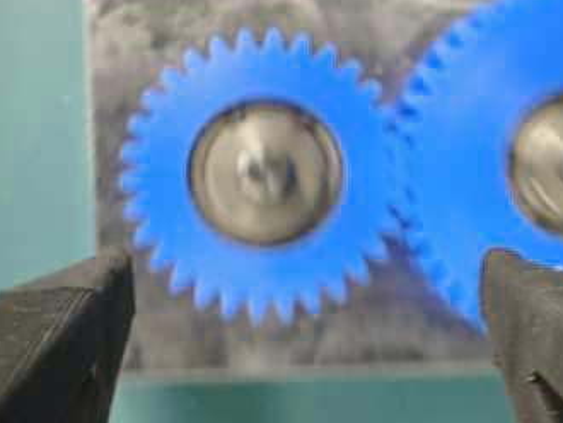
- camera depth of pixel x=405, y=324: 28.9 centimeters
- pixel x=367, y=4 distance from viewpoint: 28.4 centimeters
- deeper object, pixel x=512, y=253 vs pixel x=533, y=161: Pixel x=533, y=161
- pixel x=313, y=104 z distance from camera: 24.5 centimeters
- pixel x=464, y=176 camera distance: 24.6 centimeters
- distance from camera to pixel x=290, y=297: 24.7 centimeters
